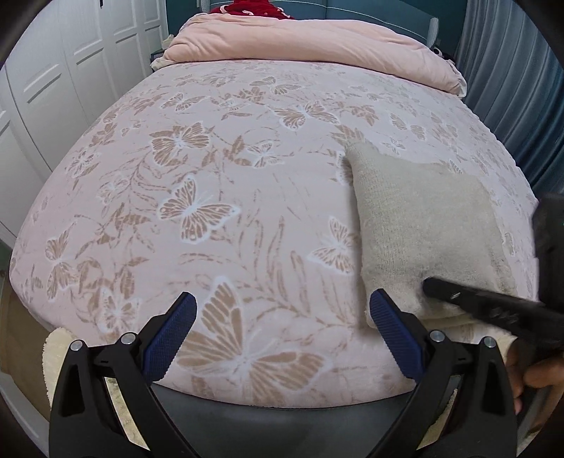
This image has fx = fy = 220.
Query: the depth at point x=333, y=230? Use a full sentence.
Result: In this image, the depth of point x=333, y=230 is roughly 10.6 inches.
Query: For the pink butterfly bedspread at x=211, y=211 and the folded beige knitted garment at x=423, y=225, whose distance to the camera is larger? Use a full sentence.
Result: Out of the pink butterfly bedspread at x=211, y=211 and the folded beige knitted garment at x=423, y=225, the one further from the camera is the pink butterfly bedspread.
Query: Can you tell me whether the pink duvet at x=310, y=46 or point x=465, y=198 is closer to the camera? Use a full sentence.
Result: Between the pink duvet at x=310, y=46 and point x=465, y=198, the one closer to the camera is point x=465, y=198.
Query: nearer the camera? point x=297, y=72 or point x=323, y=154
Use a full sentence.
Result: Of point x=297, y=72 and point x=323, y=154, nearest the camera position is point x=323, y=154.
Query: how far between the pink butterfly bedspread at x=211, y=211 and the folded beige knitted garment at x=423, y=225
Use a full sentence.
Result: Measured in 3D, the distance from the pink butterfly bedspread at x=211, y=211 to the folded beige knitted garment at x=423, y=225 is 10.2 inches.
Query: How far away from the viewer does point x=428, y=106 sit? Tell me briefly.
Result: From the lens, point x=428, y=106 is about 24.8 inches away.
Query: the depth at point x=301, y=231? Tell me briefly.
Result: Point x=301, y=231 appears at a camera distance of 10.5 inches.
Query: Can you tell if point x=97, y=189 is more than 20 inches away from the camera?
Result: nope
